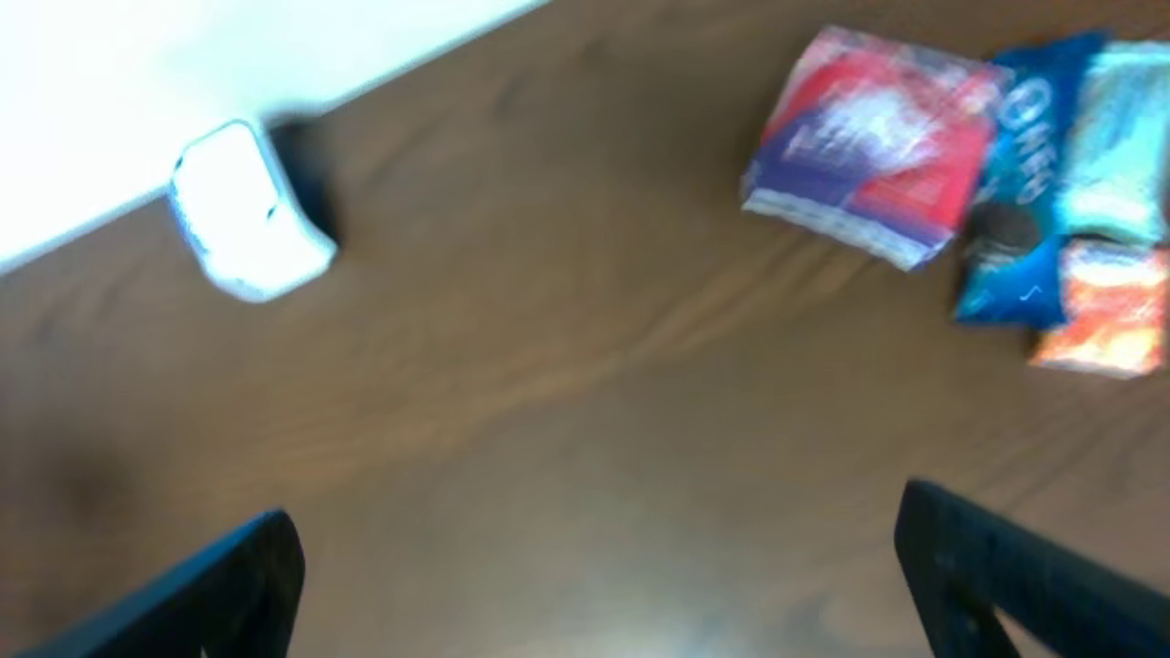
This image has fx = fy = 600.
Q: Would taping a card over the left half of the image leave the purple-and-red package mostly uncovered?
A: yes
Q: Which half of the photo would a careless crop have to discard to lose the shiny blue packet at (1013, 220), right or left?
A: right
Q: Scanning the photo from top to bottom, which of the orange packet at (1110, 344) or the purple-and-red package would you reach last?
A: the orange packet
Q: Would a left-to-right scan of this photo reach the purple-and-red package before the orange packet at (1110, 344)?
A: yes
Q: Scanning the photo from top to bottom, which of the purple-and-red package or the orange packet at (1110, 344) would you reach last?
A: the orange packet
